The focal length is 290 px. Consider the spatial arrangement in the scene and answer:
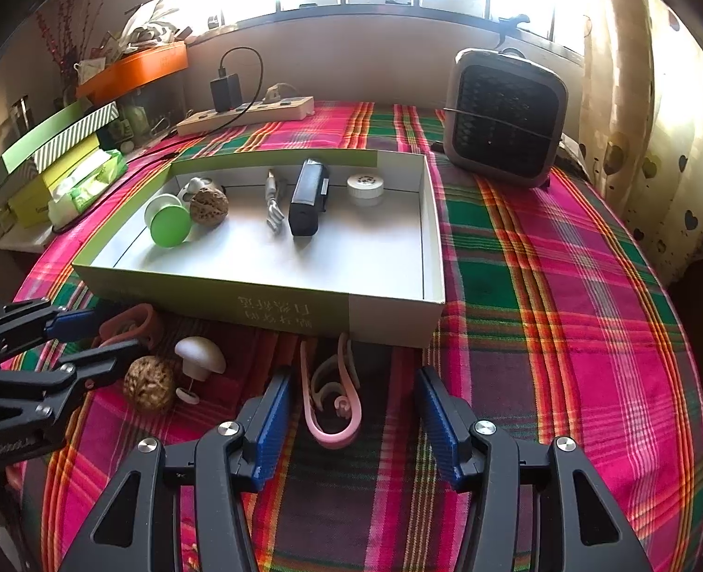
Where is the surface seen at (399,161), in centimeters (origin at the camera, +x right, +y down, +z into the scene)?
(3.7, -9.6, 20.5)

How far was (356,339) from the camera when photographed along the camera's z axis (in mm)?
133

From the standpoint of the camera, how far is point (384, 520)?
83mm

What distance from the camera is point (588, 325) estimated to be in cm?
13.8

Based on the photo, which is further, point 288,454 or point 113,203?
point 113,203

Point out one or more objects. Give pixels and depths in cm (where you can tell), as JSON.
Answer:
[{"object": "white disc", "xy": [364, 188], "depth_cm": 19.3}, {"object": "grey heater", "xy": [506, 119], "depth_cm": 20.0}, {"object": "black charger", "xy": [226, 93], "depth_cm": 37.5}, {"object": "curtain", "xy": [658, 128]}, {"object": "pale pink ear hook", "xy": [332, 397], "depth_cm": 11.8}, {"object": "green-walled box", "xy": [206, 290], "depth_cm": 12.1}]

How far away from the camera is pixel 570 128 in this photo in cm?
39.5

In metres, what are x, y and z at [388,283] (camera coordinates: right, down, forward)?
(0.021, -0.002, 0.159)

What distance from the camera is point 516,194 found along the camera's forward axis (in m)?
0.238

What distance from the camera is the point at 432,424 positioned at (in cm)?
9.1

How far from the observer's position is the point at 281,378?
0.349 feet

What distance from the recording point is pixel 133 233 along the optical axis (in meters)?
0.194

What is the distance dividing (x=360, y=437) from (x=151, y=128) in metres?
0.685

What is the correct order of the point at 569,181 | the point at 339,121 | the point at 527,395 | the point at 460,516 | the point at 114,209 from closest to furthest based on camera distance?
1. the point at 460,516
2. the point at 527,395
3. the point at 114,209
4. the point at 569,181
5. the point at 339,121

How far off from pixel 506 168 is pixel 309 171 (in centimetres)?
18.5

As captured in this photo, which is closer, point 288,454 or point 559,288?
point 288,454

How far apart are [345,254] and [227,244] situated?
8.4 cm

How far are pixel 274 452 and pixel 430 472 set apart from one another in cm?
6.3
